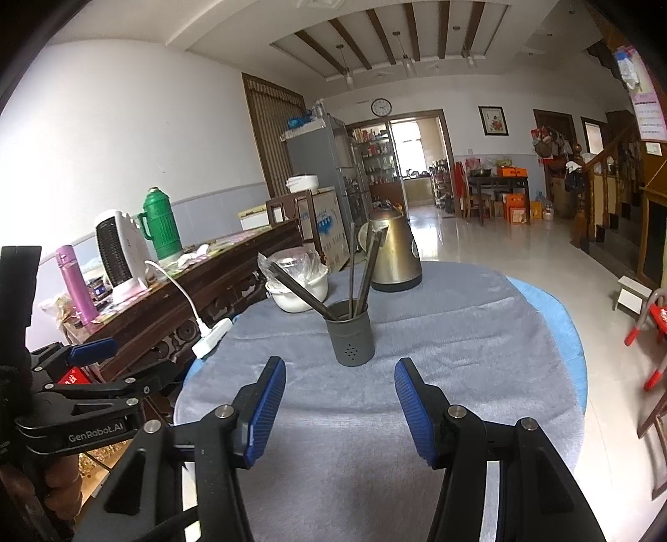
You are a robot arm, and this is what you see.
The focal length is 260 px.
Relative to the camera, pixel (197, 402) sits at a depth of 16in.
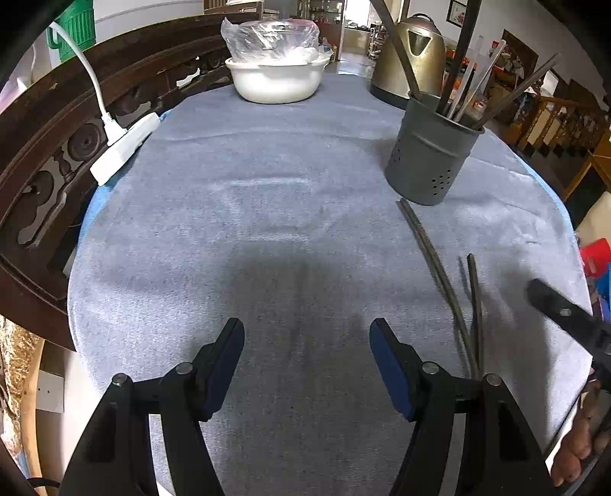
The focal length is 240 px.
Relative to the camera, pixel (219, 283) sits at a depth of 6in.
